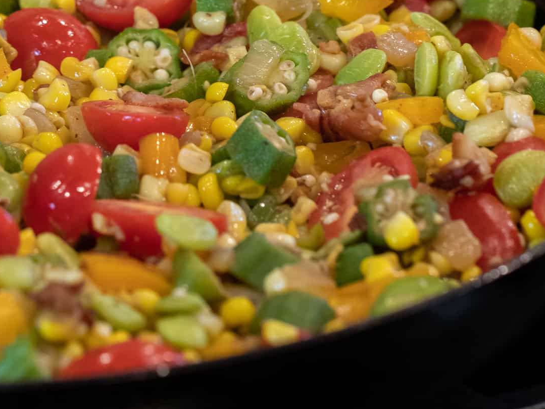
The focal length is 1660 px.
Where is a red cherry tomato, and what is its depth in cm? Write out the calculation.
Pixel: (143, 223)
Endpoints: (92, 221), (226, 223)
Size in pixels = sqrt((226 - 92)^2 + (223 - 221)^2) = 134 px
Real size: about 2.8 cm
Depth = focal length * real size / size in pixels = 1660 * 2.8 / 134 = 34.7 cm
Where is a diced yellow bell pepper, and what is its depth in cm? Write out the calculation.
Pixel: (122, 273)
Endpoints: (81, 263), (169, 284)
Size in pixels = sqrt((169 - 81)^2 + (284 - 263)^2) = 90 px
Real size: about 1.9 cm
Depth = focal length * real size / size in pixels = 1660 * 1.9 / 90 = 35.0 cm
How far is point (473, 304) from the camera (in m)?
0.314
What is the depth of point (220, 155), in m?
0.387
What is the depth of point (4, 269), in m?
0.330
